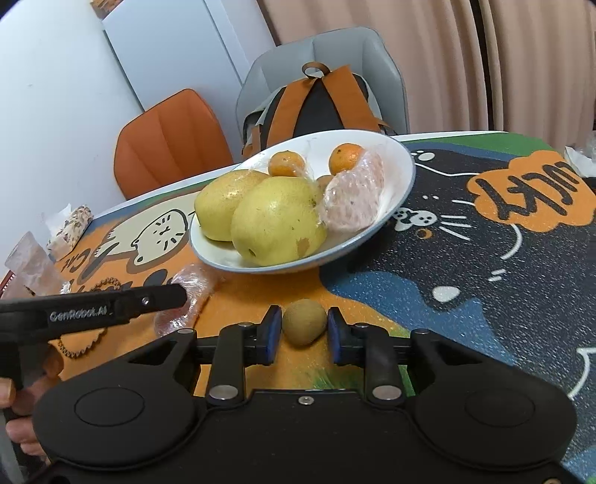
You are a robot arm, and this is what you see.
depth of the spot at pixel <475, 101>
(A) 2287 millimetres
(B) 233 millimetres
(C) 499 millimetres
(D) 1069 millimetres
D
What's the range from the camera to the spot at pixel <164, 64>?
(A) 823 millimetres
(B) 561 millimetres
A
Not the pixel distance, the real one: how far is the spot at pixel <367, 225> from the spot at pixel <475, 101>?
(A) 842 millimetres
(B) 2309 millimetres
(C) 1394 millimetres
C
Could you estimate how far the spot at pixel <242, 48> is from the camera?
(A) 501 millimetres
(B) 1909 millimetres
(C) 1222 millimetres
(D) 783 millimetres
D
